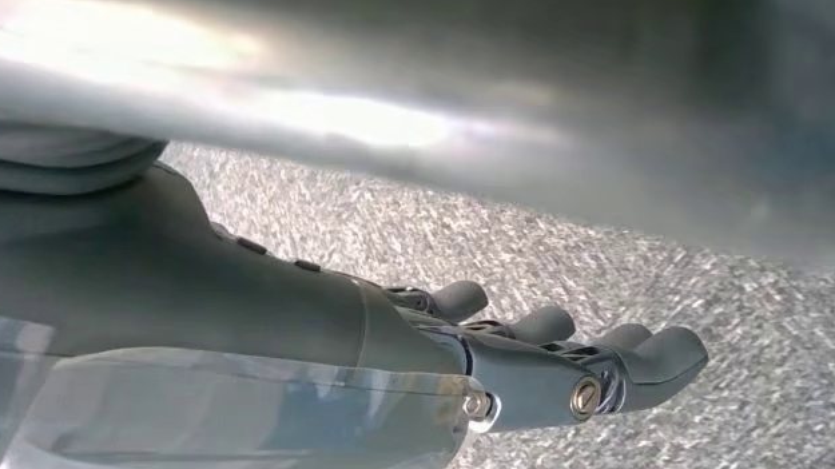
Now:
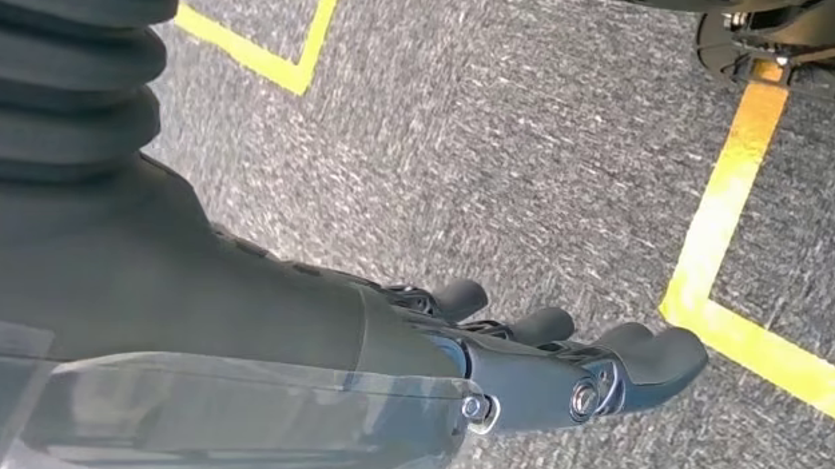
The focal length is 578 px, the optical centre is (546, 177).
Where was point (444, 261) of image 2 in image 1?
[504, 200]
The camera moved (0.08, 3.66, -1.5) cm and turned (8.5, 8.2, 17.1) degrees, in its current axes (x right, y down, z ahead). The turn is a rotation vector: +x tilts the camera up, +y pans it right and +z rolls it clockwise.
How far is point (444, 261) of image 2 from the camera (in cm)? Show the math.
Match in image 1: (504, 200)
Lens distortion: small
With the camera's turn undone = (504, 200) rotated by (-8.5, -8.2, -17.1) degrees = (441, 312)
Parallax in y = 312 - 261 = 51 px
Pixels from centre = 312 - 177 = 135 px
Depth = (focal length × move down - pixels from centre × move ahead) / parallax = (578 × 3.66 - 135 × (-1.5)) / 51 = (2115.48 - (-202.5)) / 51 = 2317.98 / 51 = 45.5 cm
